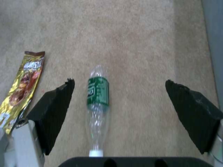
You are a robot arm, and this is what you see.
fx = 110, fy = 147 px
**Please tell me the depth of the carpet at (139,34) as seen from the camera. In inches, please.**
approximately 17.1 in

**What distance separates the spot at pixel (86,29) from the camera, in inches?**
approximately 17.5 in

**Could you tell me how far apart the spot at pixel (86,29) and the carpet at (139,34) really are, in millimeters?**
approximately 207 mm

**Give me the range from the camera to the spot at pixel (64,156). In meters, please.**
approximately 0.274 m

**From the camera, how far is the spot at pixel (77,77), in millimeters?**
approximately 360 mm

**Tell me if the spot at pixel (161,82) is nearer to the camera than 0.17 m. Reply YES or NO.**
NO

